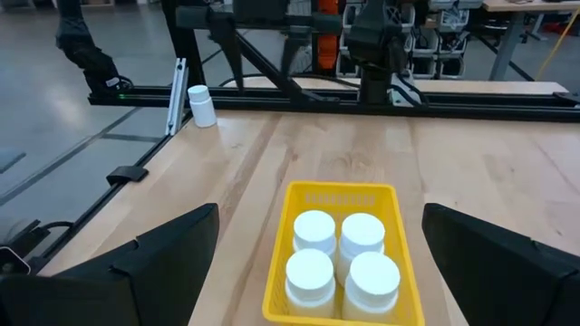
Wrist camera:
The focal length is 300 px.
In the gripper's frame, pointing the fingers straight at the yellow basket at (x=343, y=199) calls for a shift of 45 millimetres right and 92 millimetres down.
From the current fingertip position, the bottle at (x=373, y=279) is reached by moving 48 millimetres right, 94 millimetres down and 71 millimetres forward.
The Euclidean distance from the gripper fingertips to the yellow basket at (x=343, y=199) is 215 millimetres.
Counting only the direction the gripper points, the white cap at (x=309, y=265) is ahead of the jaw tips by 84 millimetres.
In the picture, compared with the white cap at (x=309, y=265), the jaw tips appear higher.
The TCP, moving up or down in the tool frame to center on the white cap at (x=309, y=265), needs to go 93 millimetres down.
